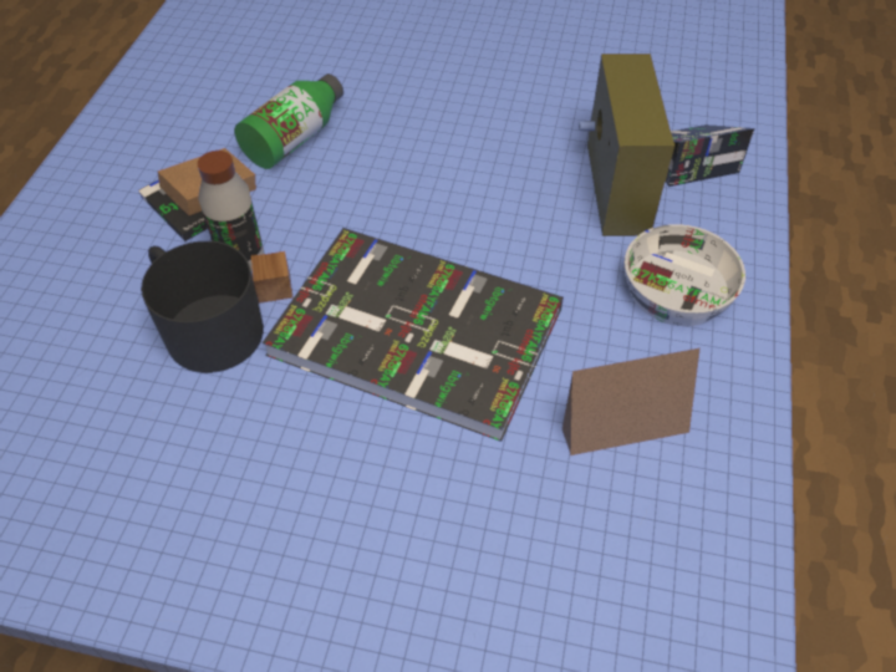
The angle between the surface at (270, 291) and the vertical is 0°.
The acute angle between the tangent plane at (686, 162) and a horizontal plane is 90°.
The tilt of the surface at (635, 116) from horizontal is 0°.
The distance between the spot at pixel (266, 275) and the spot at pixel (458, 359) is 0.19 m.
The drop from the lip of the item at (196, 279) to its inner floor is 0.07 m.
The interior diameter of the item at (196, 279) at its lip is 0.09 m.
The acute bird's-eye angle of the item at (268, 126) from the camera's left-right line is 54°.
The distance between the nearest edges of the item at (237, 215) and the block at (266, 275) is 0.01 m.
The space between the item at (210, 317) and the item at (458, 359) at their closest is 0.01 m.
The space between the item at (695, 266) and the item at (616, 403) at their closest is 0.08 m.
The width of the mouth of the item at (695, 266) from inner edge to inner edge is 0.10 m.
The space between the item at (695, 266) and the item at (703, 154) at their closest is 0.08 m.
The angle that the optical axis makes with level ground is 52°.
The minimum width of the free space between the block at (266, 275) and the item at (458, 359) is 0.01 m.
